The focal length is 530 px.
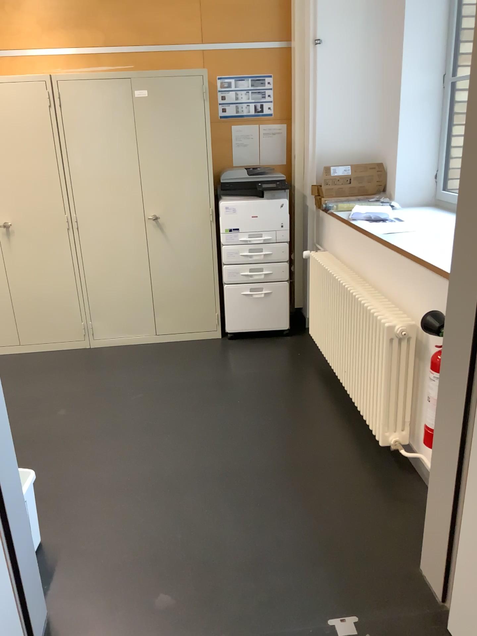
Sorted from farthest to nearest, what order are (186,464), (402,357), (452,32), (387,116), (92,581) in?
(387,116) → (452,32) → (186,464) → (402,357) → (92,581)

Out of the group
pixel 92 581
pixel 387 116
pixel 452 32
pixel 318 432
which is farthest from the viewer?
pixel 387 116

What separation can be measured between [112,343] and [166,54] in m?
2.17

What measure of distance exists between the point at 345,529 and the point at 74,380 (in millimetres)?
2076

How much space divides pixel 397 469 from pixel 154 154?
2.52m

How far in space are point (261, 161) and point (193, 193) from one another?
746 millimetres

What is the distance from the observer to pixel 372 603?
1.74 meters

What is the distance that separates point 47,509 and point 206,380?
1350mm

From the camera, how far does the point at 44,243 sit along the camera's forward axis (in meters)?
3.73

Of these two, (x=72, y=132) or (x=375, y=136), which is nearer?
(x=72, y=132)

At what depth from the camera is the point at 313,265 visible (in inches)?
133

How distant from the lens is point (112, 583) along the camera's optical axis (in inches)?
73.3

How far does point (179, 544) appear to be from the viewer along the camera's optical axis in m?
2.03

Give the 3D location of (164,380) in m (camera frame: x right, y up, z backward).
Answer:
(-0.47, -0.45, -3.42)

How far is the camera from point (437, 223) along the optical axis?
9.49ft

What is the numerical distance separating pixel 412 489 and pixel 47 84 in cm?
318

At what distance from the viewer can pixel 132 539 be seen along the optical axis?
2068 millimetres

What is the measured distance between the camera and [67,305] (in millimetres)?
3893

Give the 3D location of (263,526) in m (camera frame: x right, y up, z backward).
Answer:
(0.10, -0.86, -2.11)

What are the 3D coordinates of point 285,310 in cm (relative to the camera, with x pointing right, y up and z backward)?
(37, 0, -402)

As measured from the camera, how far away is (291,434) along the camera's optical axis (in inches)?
108

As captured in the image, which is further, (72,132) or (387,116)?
(387,116)

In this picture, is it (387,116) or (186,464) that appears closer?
(186,464)
